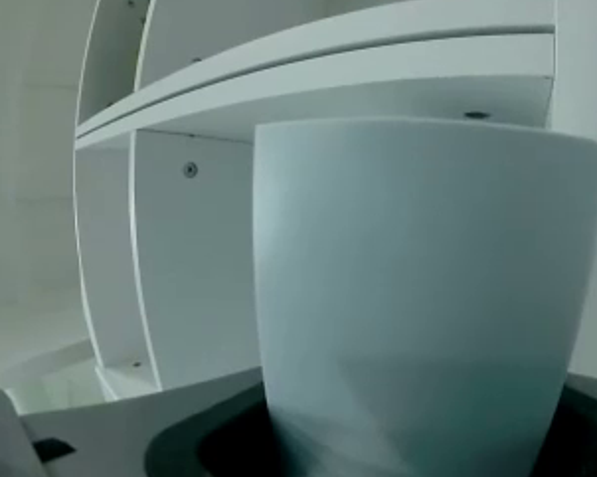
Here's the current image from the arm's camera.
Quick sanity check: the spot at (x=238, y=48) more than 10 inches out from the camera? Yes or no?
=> No.
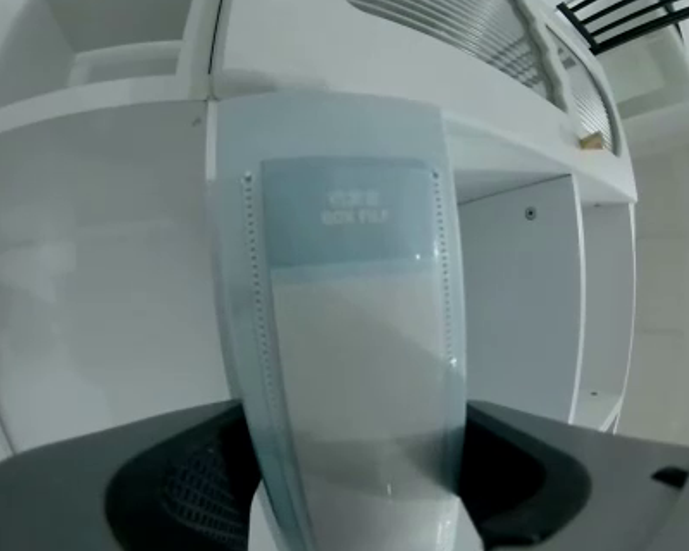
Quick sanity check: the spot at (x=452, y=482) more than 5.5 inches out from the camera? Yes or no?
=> No.
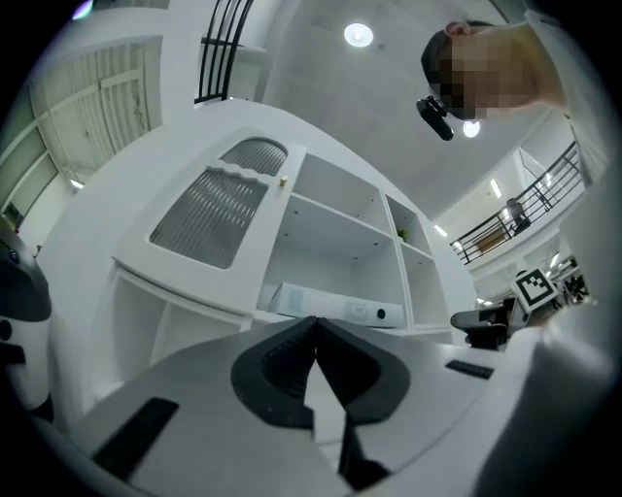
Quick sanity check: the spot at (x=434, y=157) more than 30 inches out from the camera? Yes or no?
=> Yes.
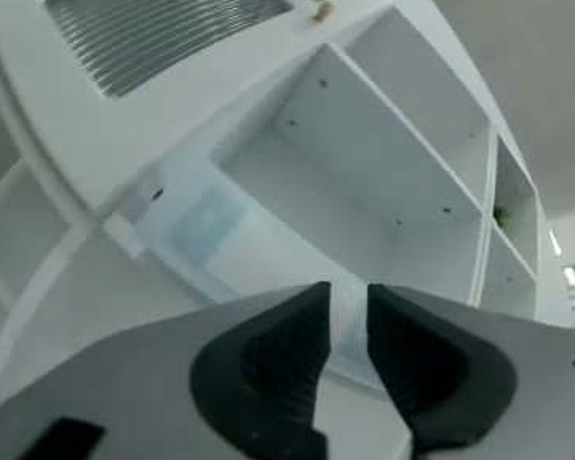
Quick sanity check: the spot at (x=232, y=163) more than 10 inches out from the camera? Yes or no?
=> Yes.
